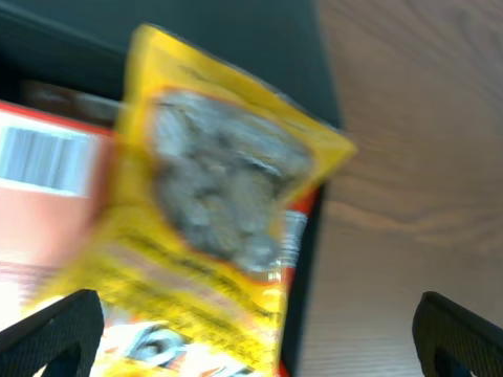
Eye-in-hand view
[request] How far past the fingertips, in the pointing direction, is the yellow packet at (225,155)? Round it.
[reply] 0.09 m.
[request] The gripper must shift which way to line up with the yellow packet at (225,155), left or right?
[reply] Left.
